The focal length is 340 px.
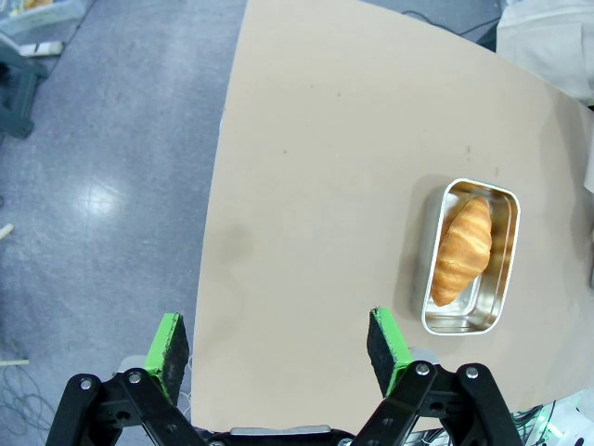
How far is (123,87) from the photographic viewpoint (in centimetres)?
115.1

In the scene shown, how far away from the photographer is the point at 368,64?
0.376 m

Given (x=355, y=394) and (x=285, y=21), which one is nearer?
(x=285, y=21)

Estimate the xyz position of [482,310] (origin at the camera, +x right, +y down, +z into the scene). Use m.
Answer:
(0.266, 0.111, 0.406)

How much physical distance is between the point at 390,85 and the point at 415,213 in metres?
0.163

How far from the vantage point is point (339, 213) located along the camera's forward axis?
0.388m

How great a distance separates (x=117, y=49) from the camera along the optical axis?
1.132 metres

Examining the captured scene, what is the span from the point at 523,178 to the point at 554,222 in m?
0.105

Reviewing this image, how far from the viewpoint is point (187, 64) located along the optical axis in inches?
46.25

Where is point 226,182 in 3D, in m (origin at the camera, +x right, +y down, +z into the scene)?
(-0.070, -0.053, 0.370)

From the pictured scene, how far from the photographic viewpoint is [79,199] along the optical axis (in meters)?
1.164

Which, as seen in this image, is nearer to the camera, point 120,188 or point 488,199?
point 488,199

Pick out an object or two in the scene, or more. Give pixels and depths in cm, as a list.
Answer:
- uncovered container (469,255): 36.0 cm

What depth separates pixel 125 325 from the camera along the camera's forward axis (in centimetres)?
122.4

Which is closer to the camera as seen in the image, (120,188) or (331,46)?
(331,46)

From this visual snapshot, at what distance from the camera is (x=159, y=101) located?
3.852 feet

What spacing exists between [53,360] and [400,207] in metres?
1.579

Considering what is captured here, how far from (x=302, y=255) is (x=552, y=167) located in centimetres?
43.1
